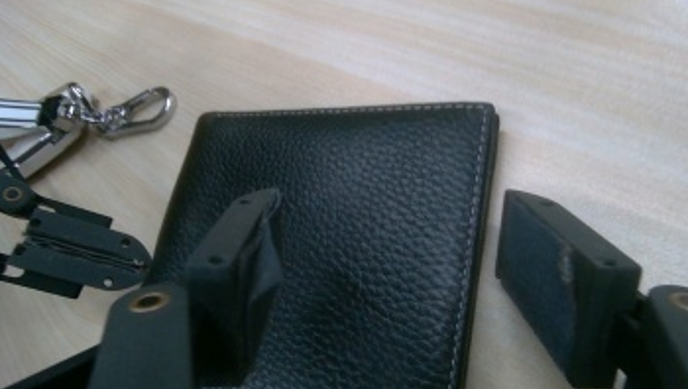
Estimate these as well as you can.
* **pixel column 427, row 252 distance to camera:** 4.5 in.
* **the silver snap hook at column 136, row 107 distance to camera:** 8.5 in.
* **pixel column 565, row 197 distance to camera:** 4.5 in.
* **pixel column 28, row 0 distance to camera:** 13.6 in.
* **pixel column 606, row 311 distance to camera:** 2.6 in.
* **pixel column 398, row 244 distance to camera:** 4.7 in.
